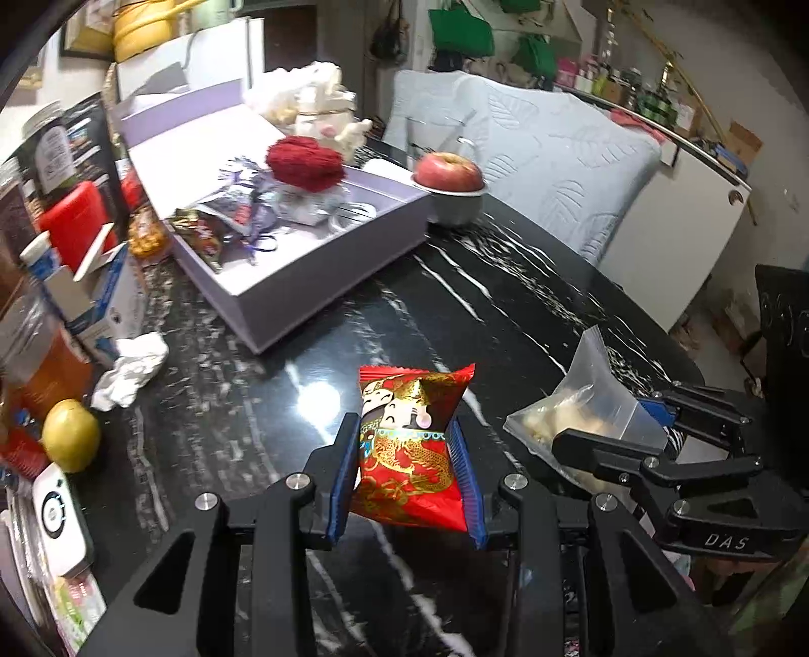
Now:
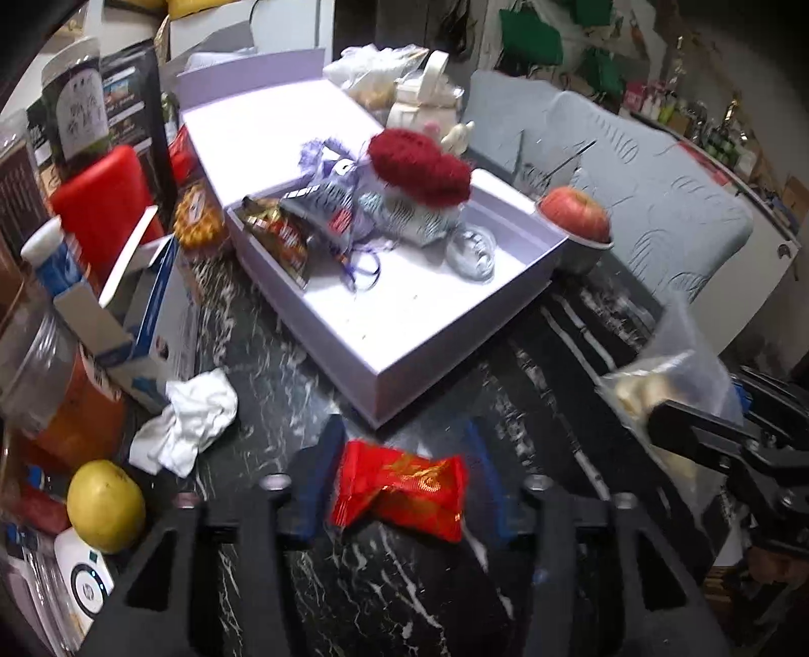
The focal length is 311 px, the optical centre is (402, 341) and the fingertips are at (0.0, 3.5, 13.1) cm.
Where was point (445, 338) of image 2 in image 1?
[305, 276]
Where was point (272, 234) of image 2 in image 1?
[192, 231]
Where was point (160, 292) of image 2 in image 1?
[114, 280]
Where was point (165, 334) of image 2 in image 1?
[118, 308]
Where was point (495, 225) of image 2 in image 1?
[376, 198]
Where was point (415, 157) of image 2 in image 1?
[294, 156]
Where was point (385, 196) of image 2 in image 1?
[282, 192]
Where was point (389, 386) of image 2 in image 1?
[258, 314]
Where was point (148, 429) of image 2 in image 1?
[105, 379]
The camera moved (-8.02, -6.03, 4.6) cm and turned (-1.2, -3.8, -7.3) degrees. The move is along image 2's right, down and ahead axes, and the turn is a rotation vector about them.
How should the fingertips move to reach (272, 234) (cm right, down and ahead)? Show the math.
Same point in image 1: (192, 231)
Lens distortion: too large to triangulate
Estimated depth ≈ 20.7 cm
Right of the camera ≈ -9.7 cm
Down from the camera ≈ -8.0 cm
Offset = (right, down, depth) − fingertips = (-9.7, -8.0, 20.7) − (0.0, 3.5, 13.1) = (-9.7, -11.5, 7.6) cm
Between the fingers? no
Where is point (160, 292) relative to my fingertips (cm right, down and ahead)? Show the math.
Same point in image 1: (114, 280)
Lens distortion: too large to triangulate
Estimated depth ≈ 15.3 cm
Right of the camera ≈ -15.6 cm
Down from the camera ≈ -3.2 cm
Offset = (right, down, depth) − fingertips = (-15.6, -3.2, 15.3) − (0.0, 3.5, 13.1) = (-15.6, -6.7, 2.2) cm
Between the fingers? no
